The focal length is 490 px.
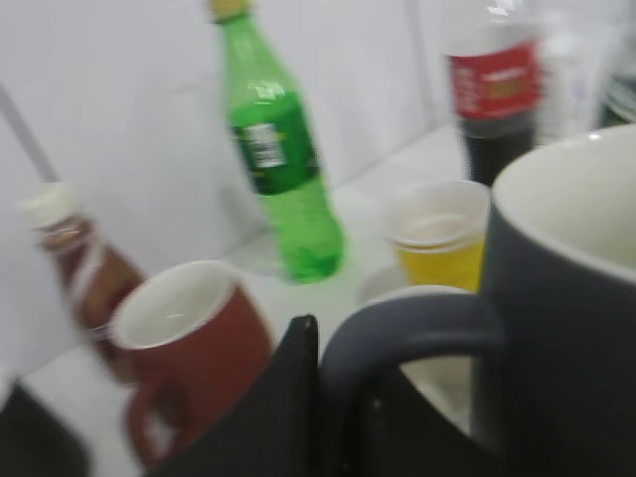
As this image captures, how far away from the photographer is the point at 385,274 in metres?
0.397

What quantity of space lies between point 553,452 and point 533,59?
0.941ft

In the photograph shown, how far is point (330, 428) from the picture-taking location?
90 mm

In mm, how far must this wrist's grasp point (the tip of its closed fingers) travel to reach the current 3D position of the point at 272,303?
293

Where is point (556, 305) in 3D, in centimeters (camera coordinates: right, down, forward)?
(3.5, 1.2, 7.2)

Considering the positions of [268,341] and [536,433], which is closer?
[536,433]

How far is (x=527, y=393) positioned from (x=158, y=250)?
0.422 meters

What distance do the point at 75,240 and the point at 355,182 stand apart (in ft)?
1.002

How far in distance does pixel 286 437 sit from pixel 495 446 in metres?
0.047

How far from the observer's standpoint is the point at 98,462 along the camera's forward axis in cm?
32.4

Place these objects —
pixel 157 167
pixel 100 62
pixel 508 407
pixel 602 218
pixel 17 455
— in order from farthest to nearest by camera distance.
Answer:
pixel 157 167
pixel 100 62
pixel 17 455
pixel 602 218
pixel 508 407

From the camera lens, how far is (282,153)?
353 millimetres

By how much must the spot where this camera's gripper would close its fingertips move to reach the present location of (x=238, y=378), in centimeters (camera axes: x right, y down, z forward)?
(-5.0, 5.8, 17.5)

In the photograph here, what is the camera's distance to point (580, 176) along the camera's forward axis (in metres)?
0.110

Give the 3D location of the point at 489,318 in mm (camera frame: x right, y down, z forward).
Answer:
(29, 16, 84)

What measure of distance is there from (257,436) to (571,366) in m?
0.047

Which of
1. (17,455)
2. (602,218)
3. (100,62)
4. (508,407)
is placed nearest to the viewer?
(508,407)

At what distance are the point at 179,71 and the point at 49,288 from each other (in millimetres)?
216

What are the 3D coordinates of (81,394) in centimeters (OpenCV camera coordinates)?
(-18.5, 13.5, 38.7)

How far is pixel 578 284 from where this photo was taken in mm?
69

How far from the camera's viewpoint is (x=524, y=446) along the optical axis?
0.280 ft

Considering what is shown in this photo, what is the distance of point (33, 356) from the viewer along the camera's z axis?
0.426 m

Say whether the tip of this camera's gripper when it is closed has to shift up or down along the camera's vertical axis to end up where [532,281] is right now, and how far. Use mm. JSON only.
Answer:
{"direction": "up", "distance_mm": 26}

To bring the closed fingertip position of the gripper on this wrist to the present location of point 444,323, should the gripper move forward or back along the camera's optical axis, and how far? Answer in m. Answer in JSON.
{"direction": "back", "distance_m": 0.038}

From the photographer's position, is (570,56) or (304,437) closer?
(304,437)

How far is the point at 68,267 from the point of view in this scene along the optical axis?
32.8 cm

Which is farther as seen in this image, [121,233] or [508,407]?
[121,233]
